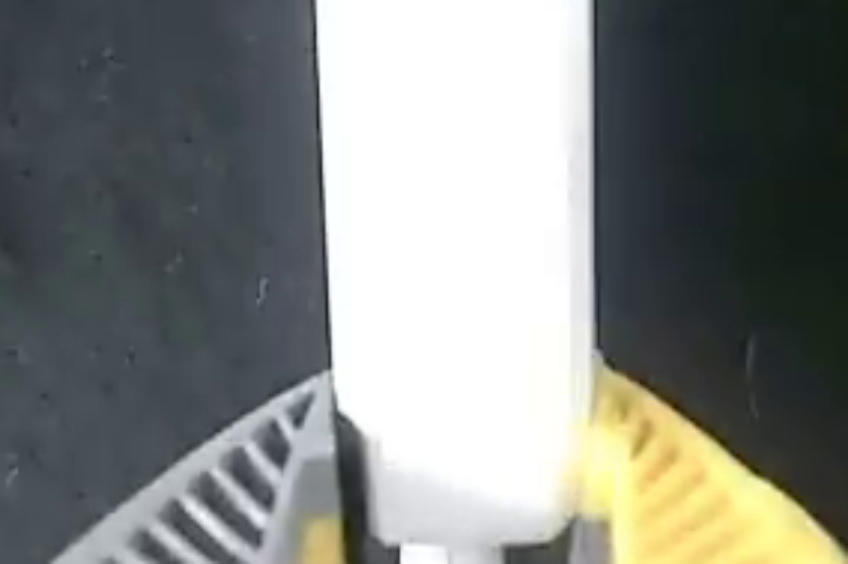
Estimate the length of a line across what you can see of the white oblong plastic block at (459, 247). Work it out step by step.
Real size ≈ 2.2 cm
Opposite edges: (326, 247), (592, 247)
Size in pixels = 592 − 326 = 266 px
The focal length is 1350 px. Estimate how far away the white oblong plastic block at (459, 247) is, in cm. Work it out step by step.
Distance from the camera = focal length × real size ÷ size in pixels = 1350 × 2.2 ÷ 266 = 11.2 cm
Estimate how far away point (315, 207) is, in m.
0.160
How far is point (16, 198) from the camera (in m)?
0.168
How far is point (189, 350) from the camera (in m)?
0.164
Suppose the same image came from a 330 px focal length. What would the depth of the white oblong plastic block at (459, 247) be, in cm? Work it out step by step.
Distance from the camera = focal length × real size ÷ size in pixels = 330 × 2.2 ÷ 266 = 2.7 cm
